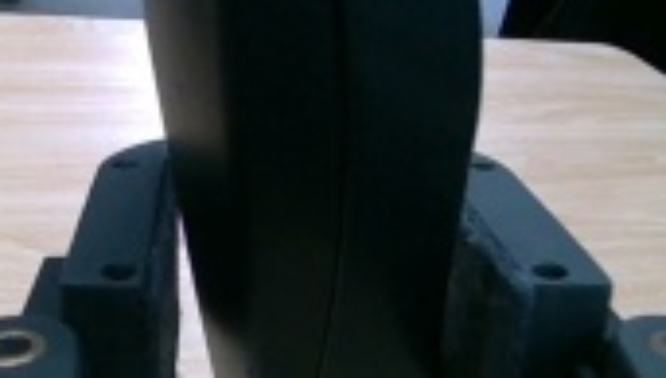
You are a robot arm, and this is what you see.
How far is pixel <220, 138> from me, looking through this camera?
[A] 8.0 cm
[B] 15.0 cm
[A] 8.0 cm
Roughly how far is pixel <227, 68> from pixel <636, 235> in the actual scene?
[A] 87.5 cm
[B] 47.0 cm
[B] 47.0 cm
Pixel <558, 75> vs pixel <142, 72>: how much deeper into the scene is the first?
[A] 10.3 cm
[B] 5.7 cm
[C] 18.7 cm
[C] 18.7 cm
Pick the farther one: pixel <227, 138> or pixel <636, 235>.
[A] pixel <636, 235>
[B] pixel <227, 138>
[A] pixel <636, 235>
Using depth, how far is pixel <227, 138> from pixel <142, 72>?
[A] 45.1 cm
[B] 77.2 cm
[A] 45.1 cm
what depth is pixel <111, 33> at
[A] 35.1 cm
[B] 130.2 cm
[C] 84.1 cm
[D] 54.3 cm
[D] 54.3 cm
